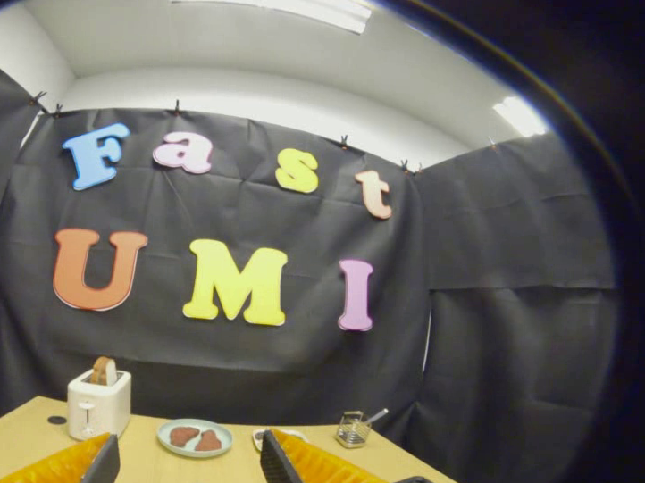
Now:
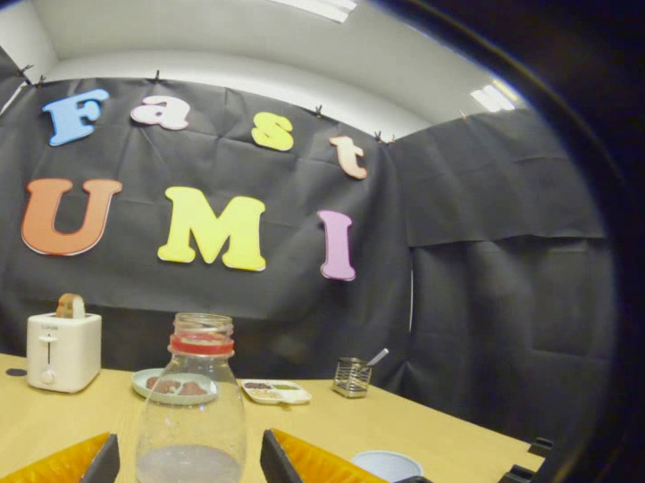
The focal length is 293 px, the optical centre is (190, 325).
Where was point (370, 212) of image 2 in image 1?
[393, 254]
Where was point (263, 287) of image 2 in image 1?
[282, 340]
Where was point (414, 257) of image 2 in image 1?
[433, 300]
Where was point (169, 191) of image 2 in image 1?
[193, 244]
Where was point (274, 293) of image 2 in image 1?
[292, 346]
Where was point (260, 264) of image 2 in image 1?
[280, 319]
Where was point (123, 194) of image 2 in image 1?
[149, 248]
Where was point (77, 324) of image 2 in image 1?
[111, 392]
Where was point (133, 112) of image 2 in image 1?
[155, 153]
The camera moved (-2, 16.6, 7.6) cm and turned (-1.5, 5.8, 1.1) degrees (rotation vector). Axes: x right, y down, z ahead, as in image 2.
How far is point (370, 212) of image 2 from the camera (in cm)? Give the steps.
Same point in image 1: (393, 254)
Lens distortion: too large to triangulate
Depth ≈ 97.1 cm
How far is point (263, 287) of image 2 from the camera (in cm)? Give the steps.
Same point in image 1: (282, 340)
Lens distortion: too large to triangulate
Depth ≈ 90.2 cm
